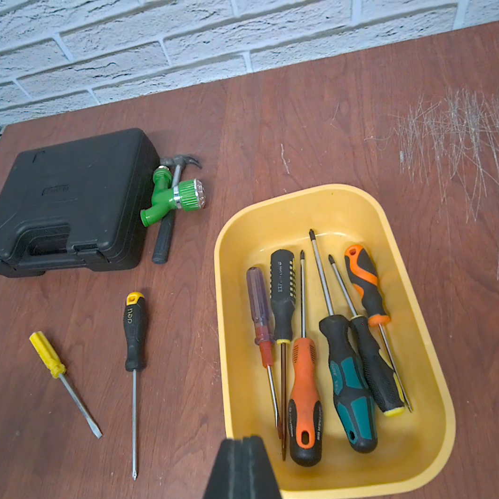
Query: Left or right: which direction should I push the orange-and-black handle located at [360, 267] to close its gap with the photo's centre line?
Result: left
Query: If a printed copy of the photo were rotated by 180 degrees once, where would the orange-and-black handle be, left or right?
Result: left
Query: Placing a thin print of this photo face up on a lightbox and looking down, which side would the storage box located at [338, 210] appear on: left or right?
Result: right
